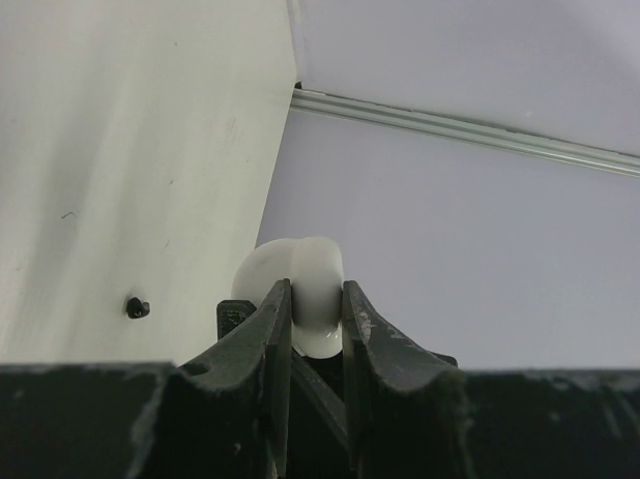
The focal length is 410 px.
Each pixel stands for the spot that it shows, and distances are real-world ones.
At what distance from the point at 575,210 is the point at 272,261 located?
2.710ft

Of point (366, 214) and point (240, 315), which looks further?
point (366, 214)

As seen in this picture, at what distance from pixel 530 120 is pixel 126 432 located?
87.0cm

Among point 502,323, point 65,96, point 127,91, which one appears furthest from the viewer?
point 502,323

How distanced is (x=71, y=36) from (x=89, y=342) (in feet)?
0.619

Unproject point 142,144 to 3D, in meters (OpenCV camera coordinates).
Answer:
(-0.125, -0.067, 0.284)

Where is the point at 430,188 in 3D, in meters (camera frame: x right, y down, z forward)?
(0.221, -0.102, 0.805)

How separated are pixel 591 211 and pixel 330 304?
0.844m

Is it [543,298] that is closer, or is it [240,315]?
[240,315]

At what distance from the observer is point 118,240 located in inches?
11.03

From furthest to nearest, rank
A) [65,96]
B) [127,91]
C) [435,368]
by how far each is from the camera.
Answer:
[127,91] > [65,96] > [435,368]

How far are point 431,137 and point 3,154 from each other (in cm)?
76.2

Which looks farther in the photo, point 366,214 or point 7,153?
point 366,214

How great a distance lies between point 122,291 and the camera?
0.301 m

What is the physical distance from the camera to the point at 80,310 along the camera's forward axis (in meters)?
0.254

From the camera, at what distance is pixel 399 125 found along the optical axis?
815 millimetres

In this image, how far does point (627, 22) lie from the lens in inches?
19.42

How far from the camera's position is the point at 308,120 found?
83.1cm

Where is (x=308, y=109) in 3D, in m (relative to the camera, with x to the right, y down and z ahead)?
(-0.024, -0.268, 0.826)

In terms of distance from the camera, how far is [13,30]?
167mm

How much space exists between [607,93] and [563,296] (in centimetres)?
37.1

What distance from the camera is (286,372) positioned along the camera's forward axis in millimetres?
129

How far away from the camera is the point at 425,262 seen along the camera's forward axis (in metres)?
0.785
